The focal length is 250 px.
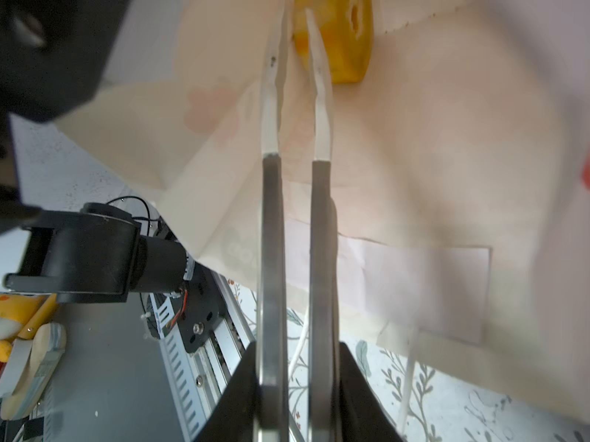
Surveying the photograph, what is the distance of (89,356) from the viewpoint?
1.454ft

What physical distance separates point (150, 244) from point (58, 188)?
1.174 feet

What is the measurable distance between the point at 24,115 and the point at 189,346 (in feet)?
0.909

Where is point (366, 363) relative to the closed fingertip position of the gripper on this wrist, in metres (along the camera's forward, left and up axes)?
(0.093, -0.054, -0.052)

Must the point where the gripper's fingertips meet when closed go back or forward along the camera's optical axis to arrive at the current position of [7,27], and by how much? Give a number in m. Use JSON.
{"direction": "back", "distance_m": 0.043}

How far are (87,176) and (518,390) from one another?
0.670 m

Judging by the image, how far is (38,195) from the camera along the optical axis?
0.471 m

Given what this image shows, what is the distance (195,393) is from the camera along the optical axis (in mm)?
277

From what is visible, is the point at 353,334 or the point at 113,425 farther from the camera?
the point at 113,425

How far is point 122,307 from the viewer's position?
1.376ft

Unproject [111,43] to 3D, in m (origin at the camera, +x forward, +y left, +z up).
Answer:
(0.065, 0.048, 0.044)

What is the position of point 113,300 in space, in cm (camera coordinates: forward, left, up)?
(24.2, 17.4, -7.1)

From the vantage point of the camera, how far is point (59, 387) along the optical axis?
48.0 cm

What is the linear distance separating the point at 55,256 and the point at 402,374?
11.54 inches

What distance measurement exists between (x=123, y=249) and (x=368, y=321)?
0.240 metres

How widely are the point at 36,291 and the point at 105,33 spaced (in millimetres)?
237

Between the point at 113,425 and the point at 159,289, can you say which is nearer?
the point at 159,289

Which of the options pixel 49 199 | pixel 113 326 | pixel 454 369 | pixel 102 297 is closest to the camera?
pixel 454 369

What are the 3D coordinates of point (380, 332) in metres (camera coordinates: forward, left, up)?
(0.187, -0.065, -0.078)

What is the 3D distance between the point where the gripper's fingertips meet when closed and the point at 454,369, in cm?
12.6

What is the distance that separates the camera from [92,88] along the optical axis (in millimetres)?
69

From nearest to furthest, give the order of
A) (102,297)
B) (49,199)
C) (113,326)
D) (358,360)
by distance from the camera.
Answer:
(358,360)
(102,297)
(113,326)
(49,199)

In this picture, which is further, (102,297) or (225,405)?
(102,297)

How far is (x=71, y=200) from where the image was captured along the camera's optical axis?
1.661 feet

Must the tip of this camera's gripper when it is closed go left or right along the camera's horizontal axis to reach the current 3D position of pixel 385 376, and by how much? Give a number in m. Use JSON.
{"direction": "right", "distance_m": 0.065}

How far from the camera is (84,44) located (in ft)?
0.200

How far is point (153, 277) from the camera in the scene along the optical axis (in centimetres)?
28.6
